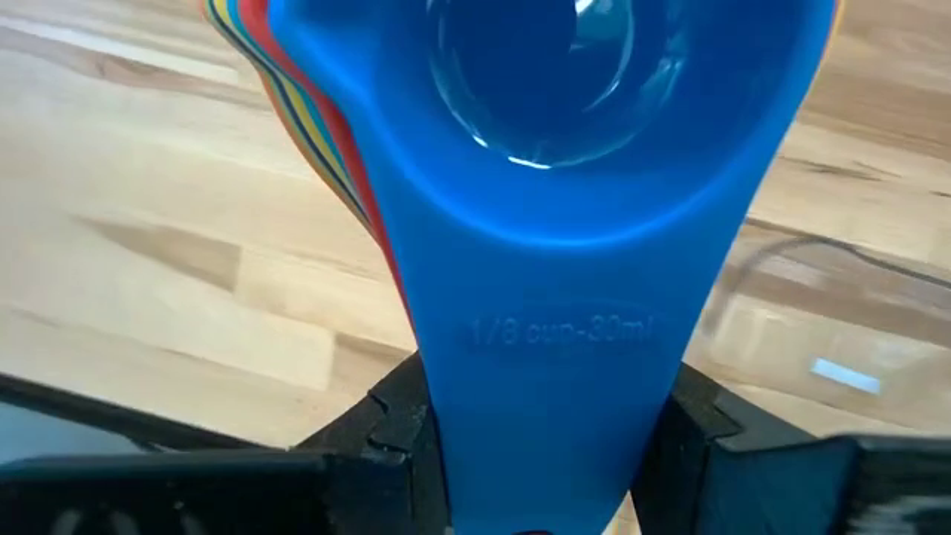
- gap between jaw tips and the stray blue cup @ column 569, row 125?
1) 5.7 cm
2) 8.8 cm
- 1
